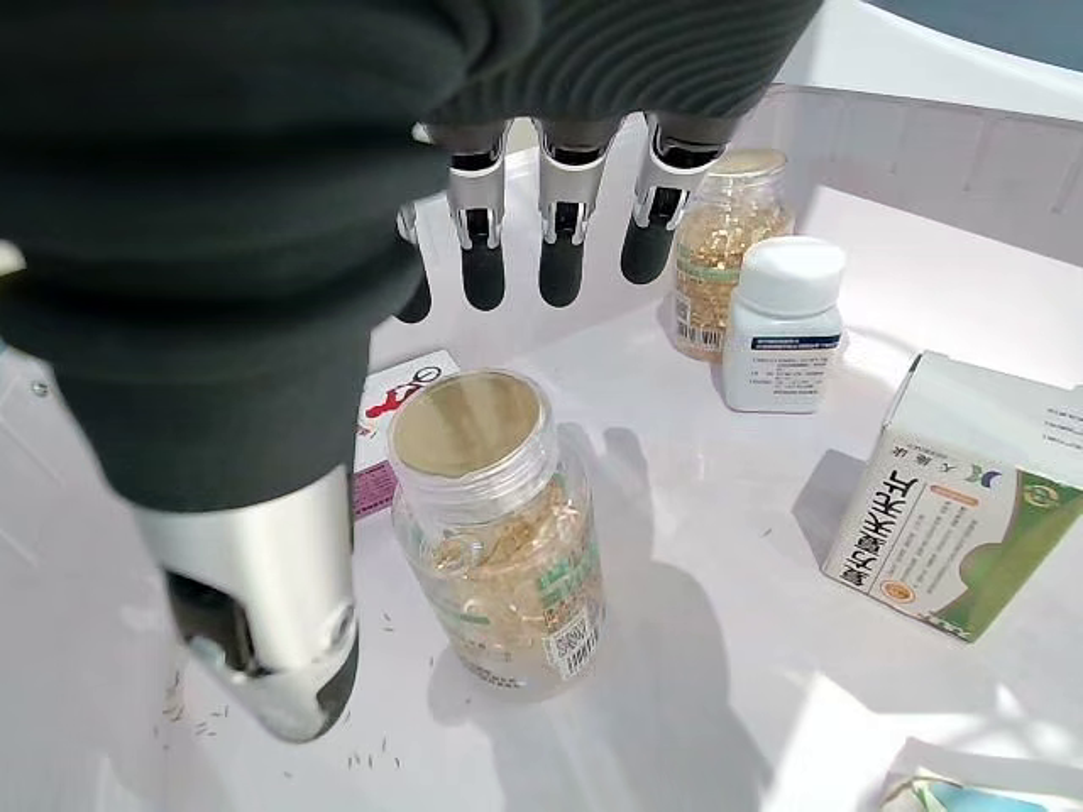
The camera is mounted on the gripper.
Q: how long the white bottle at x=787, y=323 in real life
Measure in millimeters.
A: It's 78 millimeters long.
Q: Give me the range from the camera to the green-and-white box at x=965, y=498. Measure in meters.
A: The green-and-white box at x=965, y=498 sits about 0.14 meters away.
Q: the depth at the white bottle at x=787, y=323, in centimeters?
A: Close to 22 centimeters.
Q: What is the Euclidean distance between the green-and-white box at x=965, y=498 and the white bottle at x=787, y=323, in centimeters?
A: About 10 centimeters.
